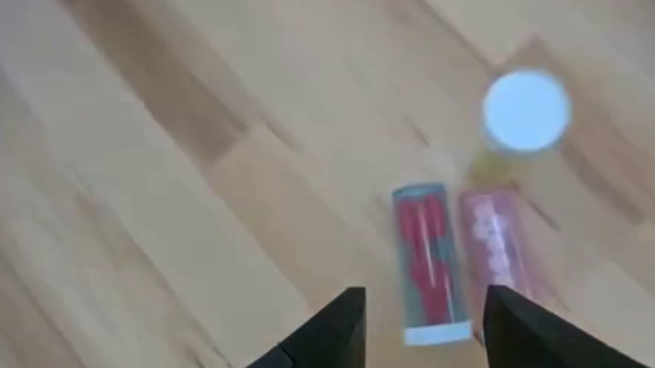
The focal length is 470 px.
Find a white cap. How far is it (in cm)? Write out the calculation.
Pixel: (527, 102)
Edge pixels: (483, 111), (569, 111)
Size in the image = 569 - 483 = 86 px
Real size ≈ 2.6 cm
Depth = focal length × real size / size in the image = 470 × 2.6 / 86 = 14.2 cm
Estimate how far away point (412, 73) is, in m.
0.214
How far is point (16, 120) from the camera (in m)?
0.233
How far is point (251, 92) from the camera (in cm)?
22.1
